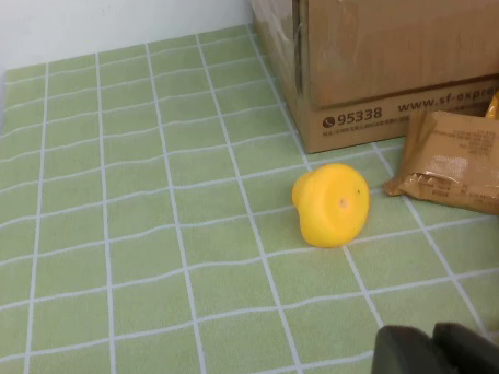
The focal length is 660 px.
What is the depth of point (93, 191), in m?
0.478
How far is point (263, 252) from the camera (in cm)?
40.4
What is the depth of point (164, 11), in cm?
61.6
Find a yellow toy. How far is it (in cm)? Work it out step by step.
Position in the image: (331, 202)
Edge pixels: (323, 165), (343, 244)
Span in pixels = √((343 − 323)² + (244 − 165)²) = 81 px
Real span ≈ 4.9 cm
Distance from the camera = focal length × real span ÷ span in pixels = 660 × 4.9 ÷ 81 = 39.9 cm
